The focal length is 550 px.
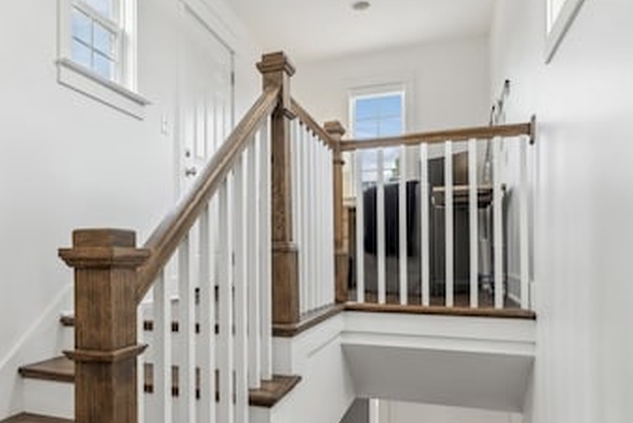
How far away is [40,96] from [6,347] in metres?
1.11

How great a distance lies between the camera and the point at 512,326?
266cm

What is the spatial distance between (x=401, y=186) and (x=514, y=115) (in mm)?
1060

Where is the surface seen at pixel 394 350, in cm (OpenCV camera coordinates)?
(37, 71, 281)

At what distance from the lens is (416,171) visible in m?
5.47

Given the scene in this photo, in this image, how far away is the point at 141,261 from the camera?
1042mm

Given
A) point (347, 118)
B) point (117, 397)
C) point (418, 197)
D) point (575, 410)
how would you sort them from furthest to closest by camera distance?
point (347, 118)
point (418, 197)
point (575, 410)
point (117, 397)

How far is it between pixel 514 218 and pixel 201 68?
240 cm

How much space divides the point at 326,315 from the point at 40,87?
1.64 meters

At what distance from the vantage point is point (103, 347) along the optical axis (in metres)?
0.94

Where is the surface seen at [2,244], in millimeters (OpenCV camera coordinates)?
(-1283, 131, 2044)

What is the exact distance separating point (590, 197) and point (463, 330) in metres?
1.17

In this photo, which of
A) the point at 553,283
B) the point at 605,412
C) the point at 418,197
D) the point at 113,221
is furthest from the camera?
the point at 418,197

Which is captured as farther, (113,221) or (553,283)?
(113,221)

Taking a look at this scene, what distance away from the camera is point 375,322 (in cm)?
278

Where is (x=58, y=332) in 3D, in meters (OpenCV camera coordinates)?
(-1.19, 0.56, 2.33)

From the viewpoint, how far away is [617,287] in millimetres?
1465

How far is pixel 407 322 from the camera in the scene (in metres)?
2.76

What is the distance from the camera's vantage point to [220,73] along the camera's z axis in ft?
14.6

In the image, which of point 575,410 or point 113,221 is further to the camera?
point 113,221

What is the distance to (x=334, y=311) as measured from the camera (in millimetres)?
2588

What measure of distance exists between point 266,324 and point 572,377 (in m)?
0.99

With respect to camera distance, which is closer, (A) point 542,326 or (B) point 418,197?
(A) point 542,326
